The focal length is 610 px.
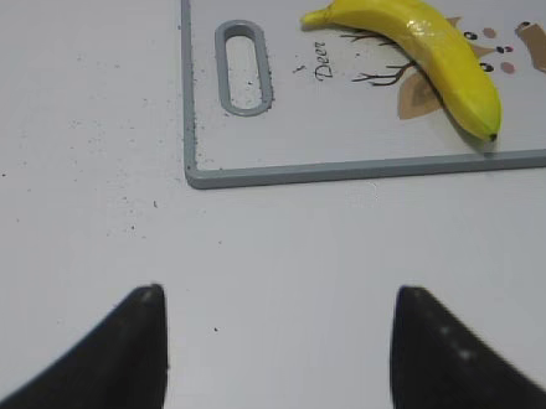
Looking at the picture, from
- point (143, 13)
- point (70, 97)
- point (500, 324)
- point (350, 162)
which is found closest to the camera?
point (500, 324)

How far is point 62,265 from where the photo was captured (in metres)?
0.382

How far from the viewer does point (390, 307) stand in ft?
1.198

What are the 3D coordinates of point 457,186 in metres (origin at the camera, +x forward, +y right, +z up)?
(0.416, 0.125, 0.012)

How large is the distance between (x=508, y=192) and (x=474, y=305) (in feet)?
0.300

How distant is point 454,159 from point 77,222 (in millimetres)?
260

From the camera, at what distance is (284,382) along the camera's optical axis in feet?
1.114

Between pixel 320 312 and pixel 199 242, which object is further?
pixel 199 242

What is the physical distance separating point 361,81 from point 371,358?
22.1cm

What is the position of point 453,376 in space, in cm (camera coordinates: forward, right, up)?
(8.8, 2.5, -2.4)

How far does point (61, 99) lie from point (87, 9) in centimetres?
11.3

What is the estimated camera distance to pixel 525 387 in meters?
0.085

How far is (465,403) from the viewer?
0.083 metres

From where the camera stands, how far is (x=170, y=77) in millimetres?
480

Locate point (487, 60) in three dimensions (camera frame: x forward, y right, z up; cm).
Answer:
(48.4, 17.1, 11.6)

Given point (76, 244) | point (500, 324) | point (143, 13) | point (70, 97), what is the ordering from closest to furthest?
point (500, 324)
point (76, 244)
point (70, 97)
point (143, 13)

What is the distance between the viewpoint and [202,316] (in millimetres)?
362

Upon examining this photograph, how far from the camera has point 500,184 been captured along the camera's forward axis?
417 mm

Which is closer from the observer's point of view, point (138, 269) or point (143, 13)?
point (138, 269)

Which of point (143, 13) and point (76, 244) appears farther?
point (143, 13)

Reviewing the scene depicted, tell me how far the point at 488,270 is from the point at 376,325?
8.1 cm

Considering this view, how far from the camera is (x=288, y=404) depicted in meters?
0.333

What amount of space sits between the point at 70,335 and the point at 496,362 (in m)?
0.309
